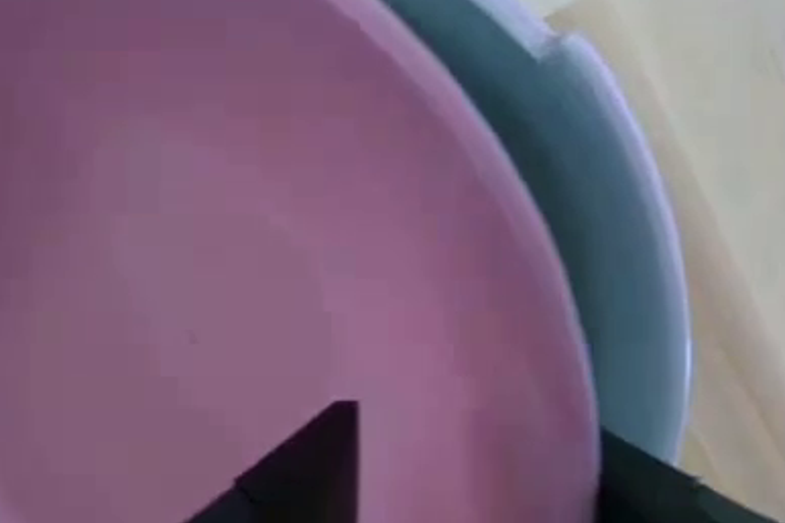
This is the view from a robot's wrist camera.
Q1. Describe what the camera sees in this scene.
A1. A smooth pink dish fills most of the view, sitting on or inside a blue-grey dish whose rim shows along the right side. Beneath them is a pale, wood-toned surface. Dark gripper parts poke in along the bottom edge.

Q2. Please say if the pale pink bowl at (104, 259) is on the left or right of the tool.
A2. Left

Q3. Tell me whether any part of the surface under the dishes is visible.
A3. Yes, on the right side.

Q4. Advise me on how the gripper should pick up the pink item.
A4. Pinch its rim gently with one finger inside and one outside, then lift it straight up so the dish below isn't dragged along.

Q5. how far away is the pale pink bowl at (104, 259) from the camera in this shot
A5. About 0.140 m

